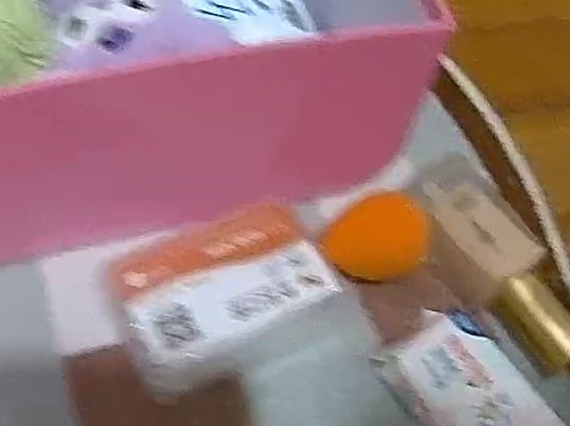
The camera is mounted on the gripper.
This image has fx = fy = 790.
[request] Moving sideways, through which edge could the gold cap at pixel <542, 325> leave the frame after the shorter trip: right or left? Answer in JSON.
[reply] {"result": "right"}
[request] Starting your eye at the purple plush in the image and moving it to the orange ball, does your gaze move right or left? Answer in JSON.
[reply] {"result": "right"}
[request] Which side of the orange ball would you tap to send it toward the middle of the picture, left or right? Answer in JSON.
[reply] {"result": "right"}
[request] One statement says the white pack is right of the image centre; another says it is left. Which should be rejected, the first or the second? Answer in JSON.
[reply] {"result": "the second"}
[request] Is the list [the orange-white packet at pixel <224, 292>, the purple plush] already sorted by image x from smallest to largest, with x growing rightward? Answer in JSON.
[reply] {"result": "no"}
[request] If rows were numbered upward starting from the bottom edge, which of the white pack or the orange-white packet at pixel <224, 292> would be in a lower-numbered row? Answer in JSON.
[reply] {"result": "the white pack"}
